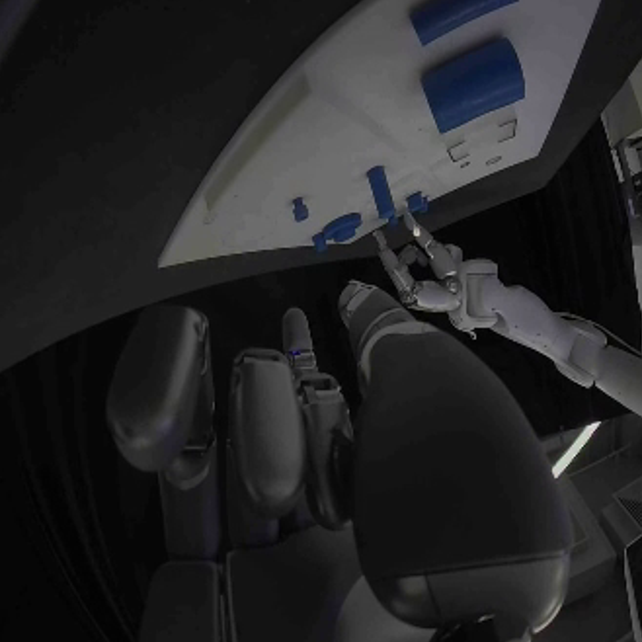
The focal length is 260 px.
Q1. distance from camera to point (430, 92)?
A1. ~130 mm

Q2. Let me check the distance from point (383, 194) to point (430, 92).
A2. ~93 mm

Q3. What's the depth of point (237, 118) in this frame?
A3. ~140 mm

Q4. Report the point-to-point distance between point (451, 96) and point (360, 178).
A4. ~116 mm

Q5. If I'm looking through this camera, how far away is point (383, 194)?
A5. ~220 mm

Q6. Point (539, 221) farther than point (360, 178) by?
A6. ~845 mm

